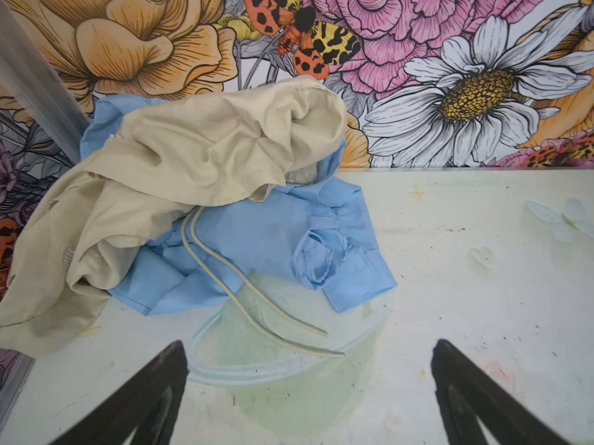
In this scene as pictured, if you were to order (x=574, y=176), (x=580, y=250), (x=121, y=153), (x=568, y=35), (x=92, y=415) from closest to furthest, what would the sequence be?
(x=92, y=415) → (x=121, y=153) → (x=568, y=35) → (x=580, y=250) → (x=574, y=176)

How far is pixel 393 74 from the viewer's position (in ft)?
1.161

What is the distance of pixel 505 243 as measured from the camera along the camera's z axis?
37.9 centimetres

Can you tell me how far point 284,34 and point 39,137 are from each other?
373mm

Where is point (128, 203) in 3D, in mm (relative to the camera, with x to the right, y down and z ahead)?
(-171, -18, 266)

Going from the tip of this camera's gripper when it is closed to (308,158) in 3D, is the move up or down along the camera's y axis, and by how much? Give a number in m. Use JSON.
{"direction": "up", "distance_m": 0.126}

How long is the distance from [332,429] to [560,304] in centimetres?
34.5

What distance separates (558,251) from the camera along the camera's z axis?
14.51 inches

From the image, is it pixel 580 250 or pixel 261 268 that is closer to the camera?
pixel 261 268

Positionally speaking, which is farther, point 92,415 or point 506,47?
point 506,47

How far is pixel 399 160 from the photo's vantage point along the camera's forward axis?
48.2cm

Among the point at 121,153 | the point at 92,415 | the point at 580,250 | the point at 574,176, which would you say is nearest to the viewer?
the point at 92,415

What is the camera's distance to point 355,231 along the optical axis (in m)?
0.389

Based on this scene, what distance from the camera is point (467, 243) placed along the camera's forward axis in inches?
14.93

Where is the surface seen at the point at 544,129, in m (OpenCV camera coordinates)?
(0.453, -0.158, 0.424)

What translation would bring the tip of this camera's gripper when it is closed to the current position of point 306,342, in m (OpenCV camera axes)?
(0.007, 0.089, 0.215)

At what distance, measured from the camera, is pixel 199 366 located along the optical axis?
300mm

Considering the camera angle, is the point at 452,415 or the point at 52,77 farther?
the point at 52,77

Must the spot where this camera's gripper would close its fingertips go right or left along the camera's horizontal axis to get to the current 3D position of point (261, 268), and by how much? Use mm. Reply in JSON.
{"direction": "left", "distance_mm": 44}

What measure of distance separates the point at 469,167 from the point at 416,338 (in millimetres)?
369

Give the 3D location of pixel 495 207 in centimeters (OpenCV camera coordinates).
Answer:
(34.8, -2.4, 41.6)

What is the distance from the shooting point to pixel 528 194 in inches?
16.97

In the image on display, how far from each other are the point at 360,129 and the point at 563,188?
40.1 centimetres

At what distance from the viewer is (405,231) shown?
0.393m

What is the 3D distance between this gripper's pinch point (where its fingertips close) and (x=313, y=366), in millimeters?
230

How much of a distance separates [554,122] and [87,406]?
0.773 m

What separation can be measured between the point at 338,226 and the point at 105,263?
0.287 meters
